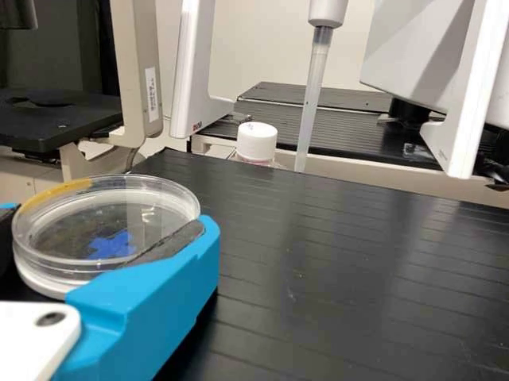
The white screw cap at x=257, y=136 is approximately 4 centimeters in width.
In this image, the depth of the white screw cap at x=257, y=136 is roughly 33 centimeters.
